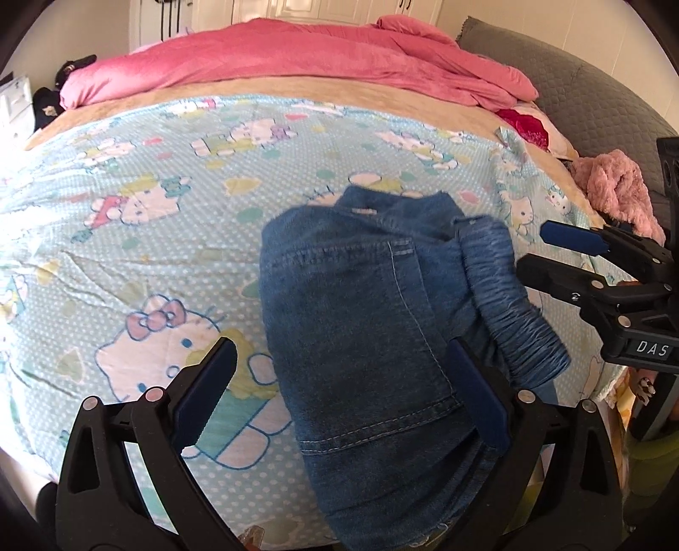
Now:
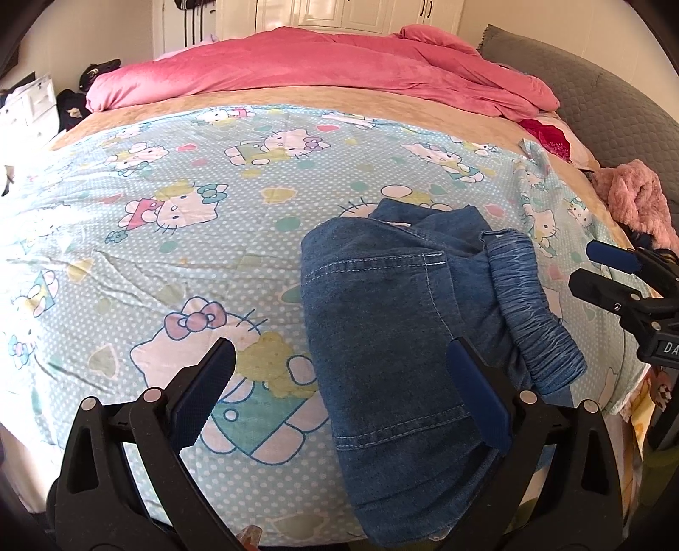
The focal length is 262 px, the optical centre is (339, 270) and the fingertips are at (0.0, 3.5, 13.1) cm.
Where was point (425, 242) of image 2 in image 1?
[391, 230]
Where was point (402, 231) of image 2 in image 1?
[366, 218]
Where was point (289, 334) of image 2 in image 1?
[249, 330]
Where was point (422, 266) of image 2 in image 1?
[387, 256]
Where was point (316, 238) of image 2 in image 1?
[275, 228]
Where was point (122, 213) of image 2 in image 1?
[87, 212]
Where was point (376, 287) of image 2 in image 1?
[337, 278]
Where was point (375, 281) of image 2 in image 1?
[336, 272]
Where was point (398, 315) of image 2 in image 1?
[362, 308]
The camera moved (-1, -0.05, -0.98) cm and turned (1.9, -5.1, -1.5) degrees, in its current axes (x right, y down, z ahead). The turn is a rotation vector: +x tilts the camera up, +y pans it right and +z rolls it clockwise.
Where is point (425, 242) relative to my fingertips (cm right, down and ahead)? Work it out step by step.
Match in image 1: (391, 230)
Lens distortion: small
With the camera's turn undone = (391, 230) rotated by (-1.9, 5.1, 1.5) degrees = (416, 240)
Parallax in x = 416 − 425 = -9 px, too small to triangulate
Depth ≈ 16.4 cm
Right of the camera ≈ 5.6 cm
Down from the camera ≈ -1.8 cm
Offset = (right, down, depth) − fingertips = (5.6, -1.8, 16.4) − (0.0, 3.5, 13.1) = (5.6, -5.3, 3.3) cm
Is that point where the fingertips would close? no
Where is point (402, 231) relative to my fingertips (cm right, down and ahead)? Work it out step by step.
Match in image 1: (366, 218)
Lens distortion: too large to triangulate
Depth ≈ 16.8 cm
Right of the camera = (x − centre x) × depth ÷ focal length = (402 − 339) × 16.8 ÷ 262 = 4.0 cm
Down from the camera = (y − centre y) × depth ÷ focal length = (231 − 270) × 16.8 ÷ 262 = -2.5 cm
Offset = (right, down, depth) − fingertips = (4.0, -2.5, 16.8) − (0.0, 3.5, 13.1) = (4.0, -6.0, 3.7) cm
Is that point where the fingertips would close? no
